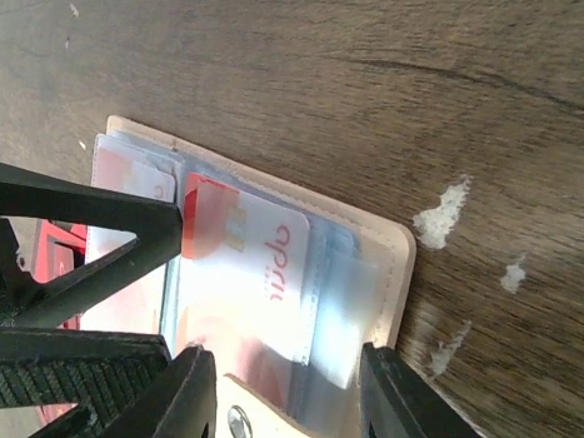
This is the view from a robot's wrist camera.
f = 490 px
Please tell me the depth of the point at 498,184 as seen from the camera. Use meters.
0.086
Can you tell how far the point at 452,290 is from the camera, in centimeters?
9.4
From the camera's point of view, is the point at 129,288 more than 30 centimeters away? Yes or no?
No
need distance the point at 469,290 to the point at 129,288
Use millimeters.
131
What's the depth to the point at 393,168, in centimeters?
10.3
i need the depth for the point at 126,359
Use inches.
3.3
